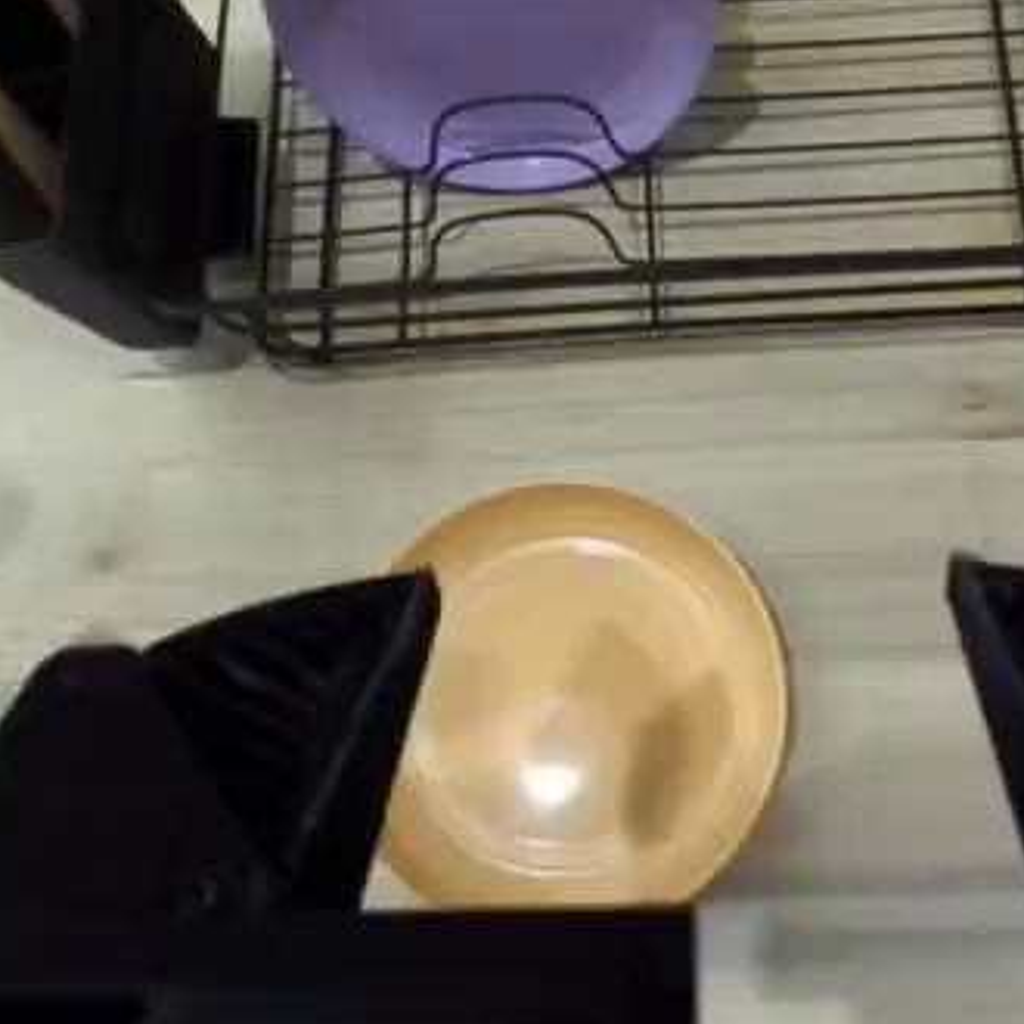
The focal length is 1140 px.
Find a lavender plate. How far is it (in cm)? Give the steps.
Pixel: (501, 60)
Endpoints: (290, 66), (705, 66)
Span in pixels = 705 - 290 = 415 px
Physical span ≈ 16.9 cm
Depth = focal length × physical span / span in pixels = 1140 × 16.9 / 415 = 46.4 cm
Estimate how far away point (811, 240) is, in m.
0.511
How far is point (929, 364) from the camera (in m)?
0.492
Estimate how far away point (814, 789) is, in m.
0.447
